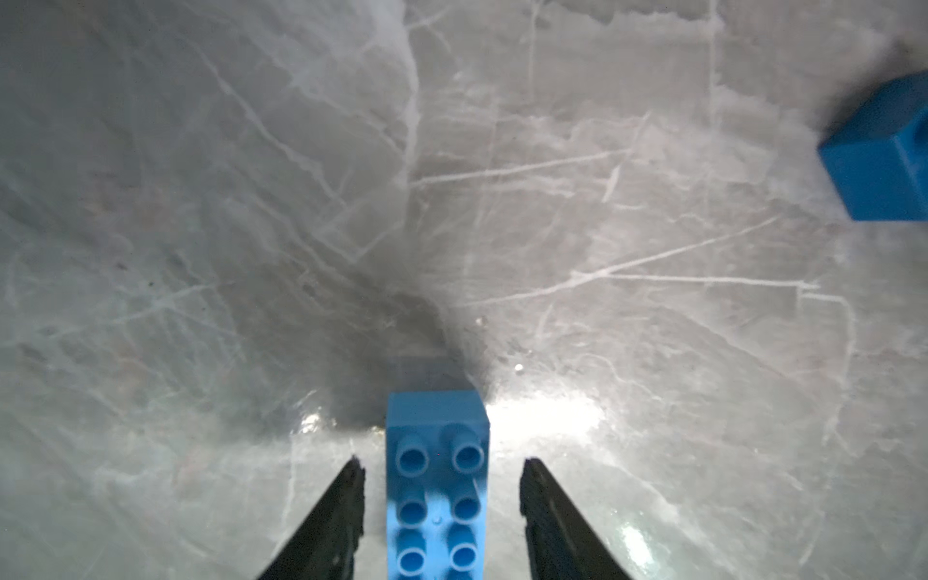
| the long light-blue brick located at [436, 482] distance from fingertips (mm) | 4 |
